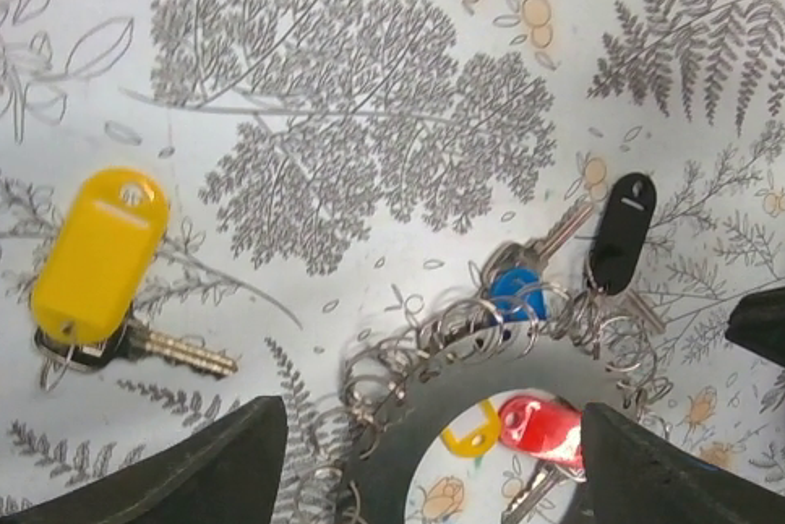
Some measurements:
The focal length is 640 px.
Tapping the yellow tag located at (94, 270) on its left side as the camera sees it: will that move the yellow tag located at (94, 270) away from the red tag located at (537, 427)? no
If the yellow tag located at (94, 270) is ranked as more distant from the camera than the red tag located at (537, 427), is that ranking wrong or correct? wrong
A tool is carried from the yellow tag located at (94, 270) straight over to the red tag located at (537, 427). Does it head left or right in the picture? right
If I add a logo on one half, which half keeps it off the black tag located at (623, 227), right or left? left
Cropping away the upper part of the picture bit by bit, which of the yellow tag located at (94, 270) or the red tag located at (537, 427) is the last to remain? the red tag
